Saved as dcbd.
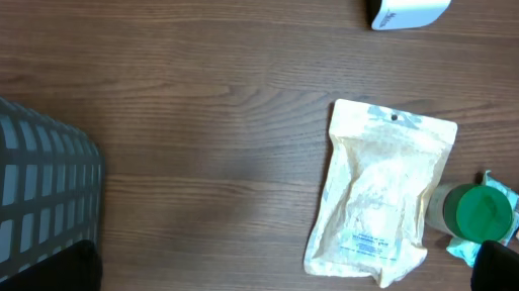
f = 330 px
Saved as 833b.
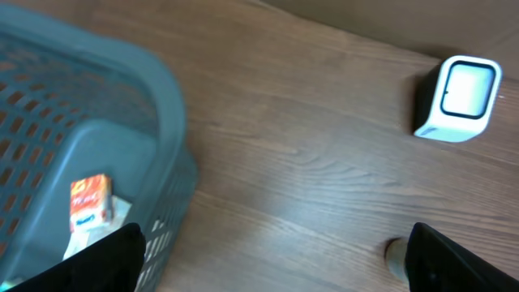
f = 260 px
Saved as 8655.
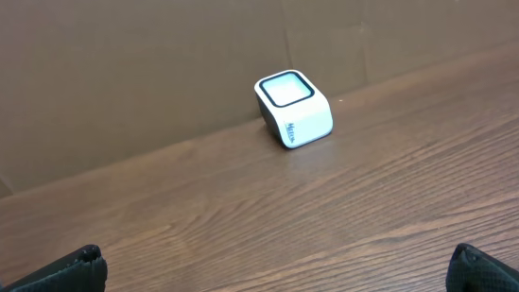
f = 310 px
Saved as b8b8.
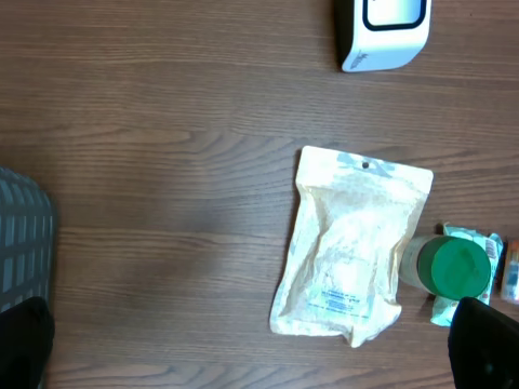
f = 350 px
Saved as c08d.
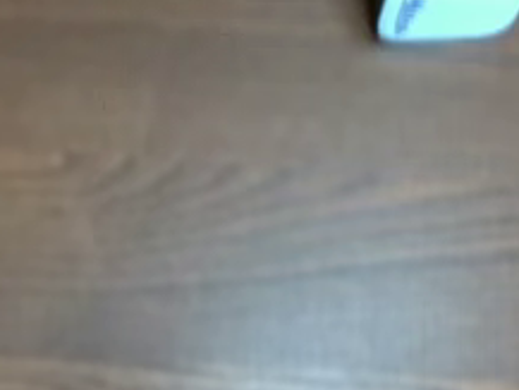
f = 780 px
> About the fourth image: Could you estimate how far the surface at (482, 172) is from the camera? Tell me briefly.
Approximately 48.0 centimeters.
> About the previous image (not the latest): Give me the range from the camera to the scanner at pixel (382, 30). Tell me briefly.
Maybe 39.8 centimeters.
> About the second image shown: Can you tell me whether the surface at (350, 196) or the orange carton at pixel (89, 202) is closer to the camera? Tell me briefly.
The orange carton at pixel (89, 202), by the look of it.
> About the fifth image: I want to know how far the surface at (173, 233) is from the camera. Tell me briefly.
The camera is 45.2 centimeters from the surface at (173, 233).
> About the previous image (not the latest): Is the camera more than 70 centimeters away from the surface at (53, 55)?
Nope.
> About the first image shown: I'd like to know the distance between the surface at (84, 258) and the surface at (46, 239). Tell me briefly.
Somewhere around 21.7 centimeters.
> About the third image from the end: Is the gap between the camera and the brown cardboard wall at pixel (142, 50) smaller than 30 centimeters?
Nope.
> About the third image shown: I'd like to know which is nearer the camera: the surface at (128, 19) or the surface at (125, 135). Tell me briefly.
The surface at (128, 19) is nearer.
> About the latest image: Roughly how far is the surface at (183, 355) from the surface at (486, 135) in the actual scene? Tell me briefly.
23.3 centimeters
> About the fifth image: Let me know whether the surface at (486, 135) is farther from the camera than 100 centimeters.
Nope.
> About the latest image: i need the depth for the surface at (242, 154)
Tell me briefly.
Approximately 47.3 centimeters.
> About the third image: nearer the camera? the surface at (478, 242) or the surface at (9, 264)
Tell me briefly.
The surface at (478, 242) is in front.
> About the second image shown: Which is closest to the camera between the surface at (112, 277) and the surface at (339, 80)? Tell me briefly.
The closer one is the surface at (112, 277).
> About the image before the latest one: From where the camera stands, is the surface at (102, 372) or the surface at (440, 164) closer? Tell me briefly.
That's the surface at (102, 372).
